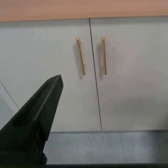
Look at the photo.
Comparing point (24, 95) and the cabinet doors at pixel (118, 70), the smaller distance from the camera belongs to the cabinet doors at pixel (118, 70).
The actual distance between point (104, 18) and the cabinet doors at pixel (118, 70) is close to 19.5 cm.
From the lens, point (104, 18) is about 43.5 cm away.
